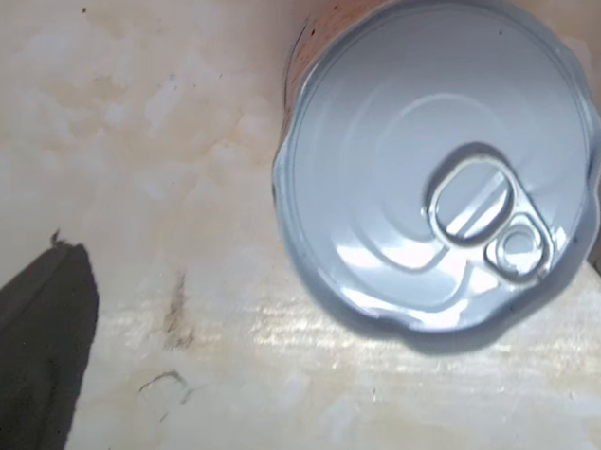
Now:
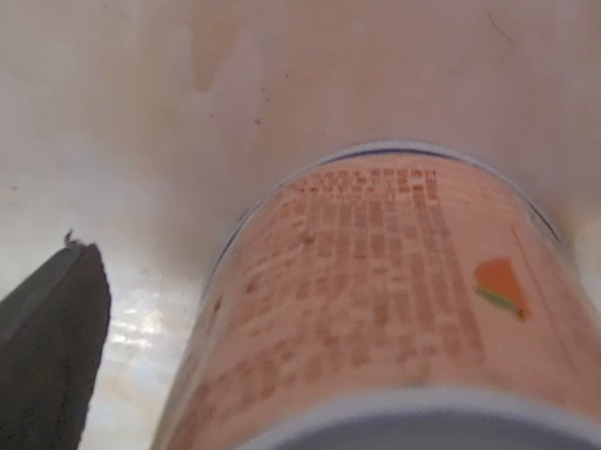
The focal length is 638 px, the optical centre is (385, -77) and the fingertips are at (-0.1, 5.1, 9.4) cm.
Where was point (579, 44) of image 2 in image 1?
out of view
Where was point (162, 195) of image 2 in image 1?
[251, 14]
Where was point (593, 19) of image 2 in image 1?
out of view
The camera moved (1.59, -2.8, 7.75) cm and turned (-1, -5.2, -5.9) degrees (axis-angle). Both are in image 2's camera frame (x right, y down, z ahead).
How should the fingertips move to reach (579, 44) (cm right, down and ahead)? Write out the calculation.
Same point in image 1: out of view, so can't triangulate
Depth by eye: about 11.9 cm
Right of the camera: about 3.6 cm
Down from the camera: about 2.1 cm
Offset = (right, down, depth) - fingertips = (3.6, 2.1, 11.9) - (-0.1, 5.1, 9.4) = (3.7, -3.0, 2.5) cm
Between the fingers? no
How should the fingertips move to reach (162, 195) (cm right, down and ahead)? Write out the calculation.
Same point in image 1: (251, 14)
Lens distortion: small
With the camera's turn undone = (251, 14) rotated by (1, 5.2, 5.9) degrees = (303, -10)
Shift in y = -10 - 195 = -205 px
Pixels from centre = -10 - (-77) = 67 px
Depth = (focal length * move down - pixels from centre * move ahead) / shift = (638 * (-2.8) - 67 * 7.75) / (-205) = (-1786.4 - 519.25) / (-205) = -2305.65 / (-205) = 11.2 cm
Right of the camera: about -4.0 cm
Down from the camera: about 4.5 cm
Offset = (right, down, depth) - fingertips = (-4.0, 4.5, 11.2) - (-0.1, 5.1, 9.4) = (-3.9, -0.6, 1.8) cm
Between the fingers? no
